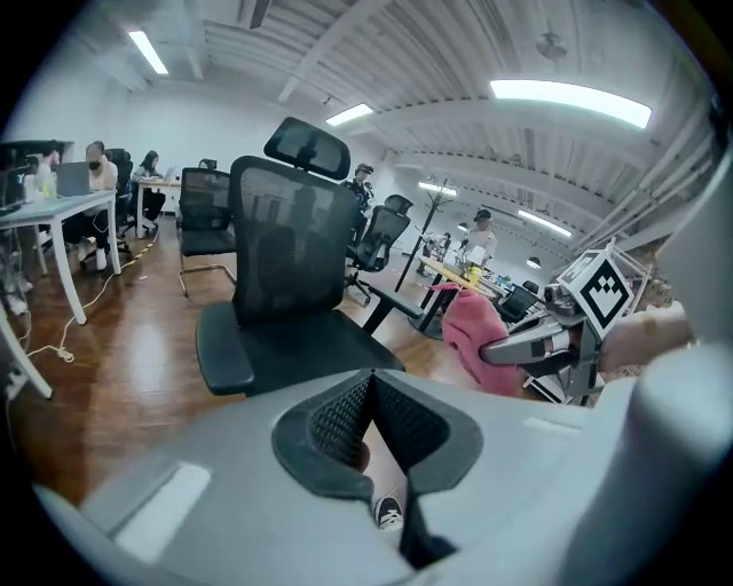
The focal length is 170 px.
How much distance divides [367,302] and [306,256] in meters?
1.44

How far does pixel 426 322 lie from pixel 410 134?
12.577 feet

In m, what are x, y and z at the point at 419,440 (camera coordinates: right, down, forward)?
(0.024, 0.070, 0.064)

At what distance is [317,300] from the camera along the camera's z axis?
694mm

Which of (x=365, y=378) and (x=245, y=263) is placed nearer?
(x=365, y=378)

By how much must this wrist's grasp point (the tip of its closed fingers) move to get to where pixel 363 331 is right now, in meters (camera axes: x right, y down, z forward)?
(-0.026, 0.112, 0.578)

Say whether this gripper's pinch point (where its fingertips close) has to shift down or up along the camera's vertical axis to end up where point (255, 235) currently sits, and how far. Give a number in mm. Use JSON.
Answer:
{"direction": "up", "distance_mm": 224}

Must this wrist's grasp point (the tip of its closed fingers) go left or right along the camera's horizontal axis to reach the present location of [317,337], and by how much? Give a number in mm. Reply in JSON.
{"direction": "left", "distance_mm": 187}

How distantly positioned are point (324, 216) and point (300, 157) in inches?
9.51

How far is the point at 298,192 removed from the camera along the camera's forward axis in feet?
1.72

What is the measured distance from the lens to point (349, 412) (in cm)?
8.1

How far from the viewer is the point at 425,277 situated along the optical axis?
3870 mm

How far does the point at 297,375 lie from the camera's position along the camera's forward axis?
0.42 m

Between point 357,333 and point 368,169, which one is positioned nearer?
point 357,333

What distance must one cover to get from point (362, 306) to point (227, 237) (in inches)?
58.01

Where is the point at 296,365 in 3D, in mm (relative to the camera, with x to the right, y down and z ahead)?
(-206, 215, 451)

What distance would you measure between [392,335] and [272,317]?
1.25 m

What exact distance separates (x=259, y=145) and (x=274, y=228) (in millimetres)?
3596

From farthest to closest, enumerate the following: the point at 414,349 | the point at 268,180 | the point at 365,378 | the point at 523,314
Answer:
the point at 523,314 > the point at 414,349 > the point at 268,180 > the point at 365,378

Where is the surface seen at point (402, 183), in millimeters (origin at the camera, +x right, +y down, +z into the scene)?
(993, -3095, 4482)

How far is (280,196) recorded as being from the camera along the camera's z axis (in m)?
0.48

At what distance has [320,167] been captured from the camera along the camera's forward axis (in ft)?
1.87

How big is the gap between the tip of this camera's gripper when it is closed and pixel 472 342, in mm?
145

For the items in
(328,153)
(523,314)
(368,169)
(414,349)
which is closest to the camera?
(328,153)

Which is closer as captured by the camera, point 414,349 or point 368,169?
point 414,349

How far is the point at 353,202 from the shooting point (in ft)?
2.27

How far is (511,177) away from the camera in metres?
2.20
